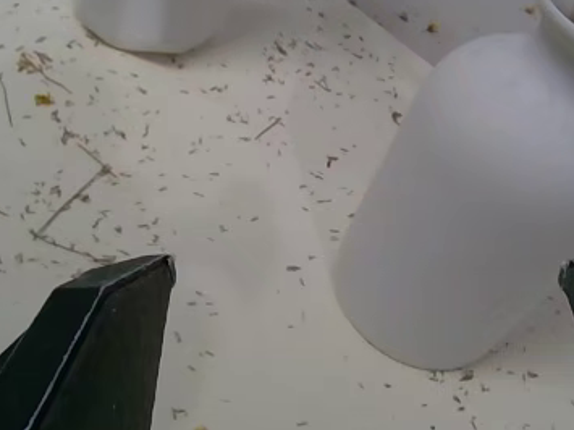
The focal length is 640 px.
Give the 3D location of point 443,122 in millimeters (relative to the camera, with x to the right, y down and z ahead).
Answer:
(46, -27, 185)

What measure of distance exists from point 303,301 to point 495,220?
0.299 feet

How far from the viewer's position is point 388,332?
0.23m

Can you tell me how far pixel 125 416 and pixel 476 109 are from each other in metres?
0.13

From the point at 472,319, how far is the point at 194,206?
11.8cm

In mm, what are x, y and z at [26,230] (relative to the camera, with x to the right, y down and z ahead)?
(-93, 6, 235)

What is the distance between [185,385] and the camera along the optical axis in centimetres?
21.3

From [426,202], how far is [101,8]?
186mm

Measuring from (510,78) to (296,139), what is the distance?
14.2cm

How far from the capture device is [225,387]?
0.710ft

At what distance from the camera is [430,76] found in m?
0.20

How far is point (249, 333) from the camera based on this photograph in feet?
0.76

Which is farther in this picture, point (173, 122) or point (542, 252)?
point (173, 122)

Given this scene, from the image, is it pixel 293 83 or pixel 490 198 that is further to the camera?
pixel 293 83

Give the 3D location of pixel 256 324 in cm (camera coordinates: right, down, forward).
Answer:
(-1.1, 4.0, 23.5)

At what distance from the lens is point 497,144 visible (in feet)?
0.57

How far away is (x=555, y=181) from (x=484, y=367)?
0.11 metres

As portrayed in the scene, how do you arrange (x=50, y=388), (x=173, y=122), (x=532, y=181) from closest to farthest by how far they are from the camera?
(x=50, y=388), (x=532, y=181), (x=173, y=122)

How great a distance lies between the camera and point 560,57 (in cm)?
16.7

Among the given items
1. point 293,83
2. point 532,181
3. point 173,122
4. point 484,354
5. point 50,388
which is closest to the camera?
point 50,388

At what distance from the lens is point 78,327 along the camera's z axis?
71 mm

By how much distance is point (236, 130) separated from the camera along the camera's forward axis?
29.7 centimetres

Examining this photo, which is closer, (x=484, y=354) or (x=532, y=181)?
(x=532, y=181)
